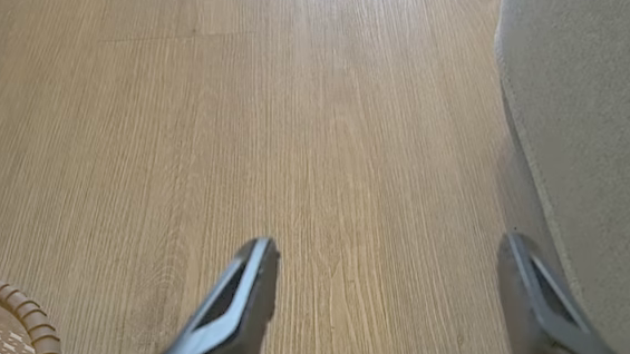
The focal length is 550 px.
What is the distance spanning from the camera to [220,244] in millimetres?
464

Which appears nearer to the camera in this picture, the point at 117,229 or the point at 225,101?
the point at 117,229

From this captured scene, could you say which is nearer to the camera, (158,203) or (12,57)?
(158,203)

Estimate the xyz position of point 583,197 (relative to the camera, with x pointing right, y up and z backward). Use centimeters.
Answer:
(13.1, -1.0, -25.9)

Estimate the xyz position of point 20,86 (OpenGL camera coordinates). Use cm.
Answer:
(-29.7, 9.3, -59.8)

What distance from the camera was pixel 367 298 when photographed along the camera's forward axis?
16.59 inches

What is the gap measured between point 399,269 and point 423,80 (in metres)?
0.210

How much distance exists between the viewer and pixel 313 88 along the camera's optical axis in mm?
555

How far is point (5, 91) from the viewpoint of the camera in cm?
59.4

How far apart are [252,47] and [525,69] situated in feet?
1.132

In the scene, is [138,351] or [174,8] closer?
[138,351]

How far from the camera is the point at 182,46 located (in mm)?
609

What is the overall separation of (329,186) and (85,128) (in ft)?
0.802

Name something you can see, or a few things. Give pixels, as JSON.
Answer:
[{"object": "basket", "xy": [2, 291]}]

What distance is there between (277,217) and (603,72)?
0.301 m

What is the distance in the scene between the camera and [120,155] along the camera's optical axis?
0.530 meters

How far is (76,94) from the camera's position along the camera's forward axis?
58.2cm

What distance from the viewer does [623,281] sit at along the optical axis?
8.92 inches
